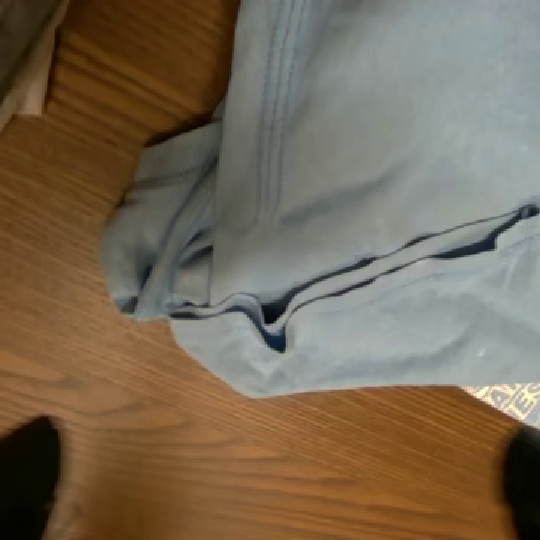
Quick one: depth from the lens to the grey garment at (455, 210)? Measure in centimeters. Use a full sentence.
From the look of it, the grey garment at (455, 210) is 20.7 centimeters from the camera.
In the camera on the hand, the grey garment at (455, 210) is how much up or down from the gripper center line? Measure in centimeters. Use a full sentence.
The vertical component of the grey garment at (455, 210)'s offset from the gripper axis, in the wrist image, is 0.4 centimeters up.
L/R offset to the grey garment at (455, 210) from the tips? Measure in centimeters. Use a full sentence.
Measured sideways from the fingers, the position of the grey garment at (455, 210) is 7.3 centimeters to the right.
